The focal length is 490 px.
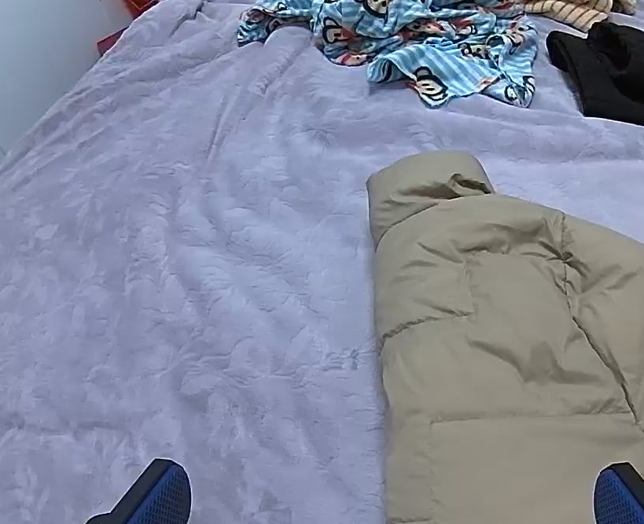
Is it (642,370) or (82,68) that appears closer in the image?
(642,370)

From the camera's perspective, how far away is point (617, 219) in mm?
462

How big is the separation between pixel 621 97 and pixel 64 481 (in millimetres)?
800

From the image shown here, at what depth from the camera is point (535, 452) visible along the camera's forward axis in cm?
23.9

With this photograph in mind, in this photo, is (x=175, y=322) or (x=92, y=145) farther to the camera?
(x=92, y=145)

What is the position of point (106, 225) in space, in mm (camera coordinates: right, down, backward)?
(-253, -48, -533)

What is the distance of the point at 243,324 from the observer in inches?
16.98

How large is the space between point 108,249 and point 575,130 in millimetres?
569

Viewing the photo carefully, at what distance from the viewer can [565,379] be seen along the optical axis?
0.850 feet

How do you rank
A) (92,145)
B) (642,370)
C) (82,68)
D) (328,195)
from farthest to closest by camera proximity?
(82,68) > (92,145) > (328,195) > (642,370)

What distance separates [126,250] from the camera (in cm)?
50.6

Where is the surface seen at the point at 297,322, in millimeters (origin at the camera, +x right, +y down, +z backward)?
(-22, 53, -424)

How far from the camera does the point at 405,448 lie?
27.2 cm

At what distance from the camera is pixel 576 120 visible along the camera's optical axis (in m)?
0.541

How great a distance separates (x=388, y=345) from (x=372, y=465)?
0.093 m

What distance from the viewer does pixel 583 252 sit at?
0.303 meters

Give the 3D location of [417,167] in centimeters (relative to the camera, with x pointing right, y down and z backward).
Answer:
(7.7, -7.9, -39.2)

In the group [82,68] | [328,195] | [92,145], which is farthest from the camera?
[82,68]

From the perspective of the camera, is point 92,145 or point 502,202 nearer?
point 502,202

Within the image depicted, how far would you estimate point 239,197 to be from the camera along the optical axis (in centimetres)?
53.9

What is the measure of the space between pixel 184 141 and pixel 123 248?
0.562 feet

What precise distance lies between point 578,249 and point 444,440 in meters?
0.164

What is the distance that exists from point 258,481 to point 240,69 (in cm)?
59.6
